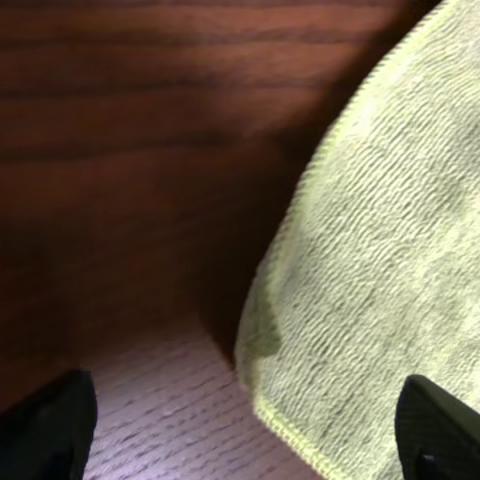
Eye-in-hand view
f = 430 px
the green towel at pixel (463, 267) distance from fingertips ... 4.1 inches
